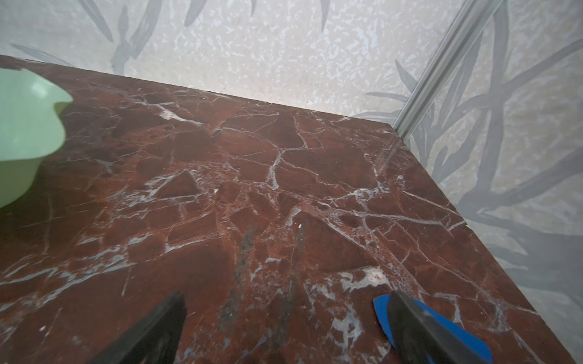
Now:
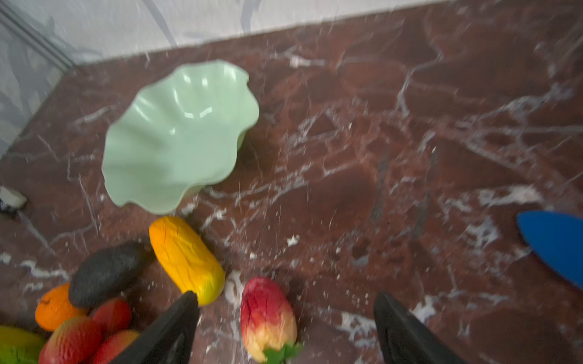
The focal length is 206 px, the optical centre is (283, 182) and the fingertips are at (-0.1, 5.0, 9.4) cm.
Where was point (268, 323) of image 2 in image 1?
out of view
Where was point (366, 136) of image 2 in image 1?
[232, 205]
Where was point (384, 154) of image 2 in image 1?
[250, 227]
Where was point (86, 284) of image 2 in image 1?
out of view
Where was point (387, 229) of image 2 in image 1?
[241, 337]
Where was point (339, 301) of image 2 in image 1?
out of view
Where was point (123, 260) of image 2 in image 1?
out of view
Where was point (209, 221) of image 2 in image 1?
out of view
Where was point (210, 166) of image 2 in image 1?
out of view
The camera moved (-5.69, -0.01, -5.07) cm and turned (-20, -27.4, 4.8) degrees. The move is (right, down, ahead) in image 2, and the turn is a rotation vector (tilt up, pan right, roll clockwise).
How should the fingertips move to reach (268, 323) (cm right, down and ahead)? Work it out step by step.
In image 1: out of view, so can't triangulate
Depth by eye ≈ 17.5 cm
Right of the camera ≈ -1.3 cm
Down from the camera ≈ 11.2 cm
Offset = (right, down, depth) − fingertips = (-1.3, 11.2, 17.5) − (-0.1, 5.0, 9.4) = (-1.2, 6.2, 8.1) cm
Would the fingertips close on that exact spot? no
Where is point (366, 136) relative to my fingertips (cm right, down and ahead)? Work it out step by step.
In image 1: (232, 205)
Lens distortion: small
With the camera's turn undone = (232, 205) rotated by (20, 27.4, -4.8) degrees = (332, 131)
Disparity in x = 332 − 366 = -34 px
Pixels from centre = 332 − 283 = 49 px
Depth = (focal length × move right − pixels from centre × move ahead) ÷ disparity = (206 × (-5.69) − 49 × (-5.07)) ÷ (-34) = (-1172.14 − (-248.43)) ÷ (-34) = -923.71 ÷ (-34) = 27.2 cm
Right of the camera ≈ 10.9 cm
Down from the camera ≈ -5.7 cm
Offset = (right, down, depth) − fingertips = (10.9, -5.7, 27.2) − (-0.1, 5.0, 9.4) = (11.0, -10.7, 17.8) cm
Would the fingertips close on that exact spot? no
